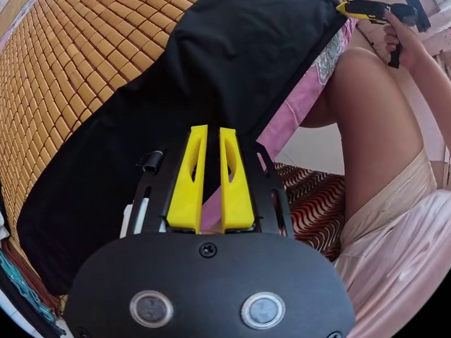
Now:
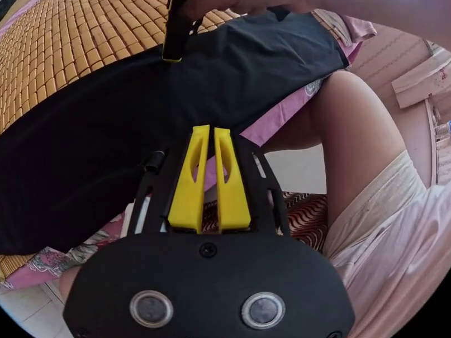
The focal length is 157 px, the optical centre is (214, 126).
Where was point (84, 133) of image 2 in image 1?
[102, 193]
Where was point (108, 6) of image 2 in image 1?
[74, 30]
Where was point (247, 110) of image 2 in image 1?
[258, 132]
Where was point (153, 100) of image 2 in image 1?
[156, 147]
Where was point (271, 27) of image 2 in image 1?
[270, 7]
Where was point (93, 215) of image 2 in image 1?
hidden
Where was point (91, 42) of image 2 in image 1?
[69, 85]
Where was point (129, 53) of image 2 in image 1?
[113, 91]
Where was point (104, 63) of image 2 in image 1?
[91, 111]
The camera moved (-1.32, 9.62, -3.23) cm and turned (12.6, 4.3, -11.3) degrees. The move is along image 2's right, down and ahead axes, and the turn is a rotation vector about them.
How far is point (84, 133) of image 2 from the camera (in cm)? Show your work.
Match in image 1: (102, 193)
Lens distortion: too large to triangulate
Depth ~ 19.2 cm
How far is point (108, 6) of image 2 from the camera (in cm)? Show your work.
Match in image 1: (74, 30)
Lens distortion: too large to triangulate
Depth ~ 29.6 cm
